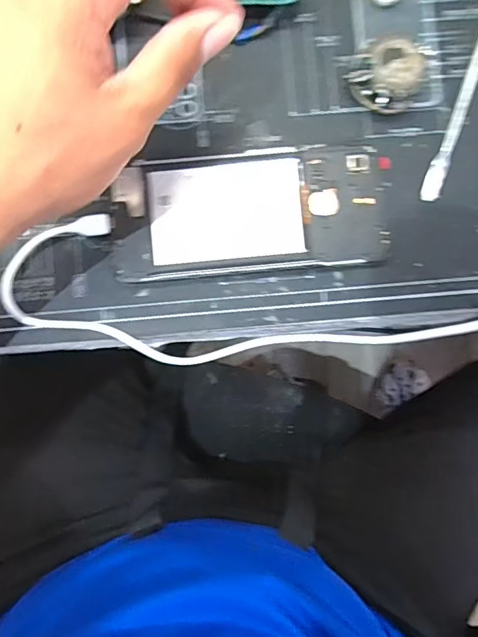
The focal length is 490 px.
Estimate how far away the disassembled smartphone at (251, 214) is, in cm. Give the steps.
Edges: (114, 256), (389, 233)
Physical size across the line of sight ≈ 16.1 cm
Apparent size = √((389 − 114)² + (256 − 233)²) = 276 px
Distance = focal length × physical size ÷ apparent size = 490 × 16.1 ÷ 276 = 28.6 cm
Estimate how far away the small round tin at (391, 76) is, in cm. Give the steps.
Edges: (410, 39), (366, 109)
Physical size across the line of sight ≈ 4.8 cm
Apparent size = √((410 − 366)² + (109 − 39)²) = 83 px
Distance = focal length × physical size ÷ apparent size = 490 × 4.8 ÷ 83 = 28.3 cm
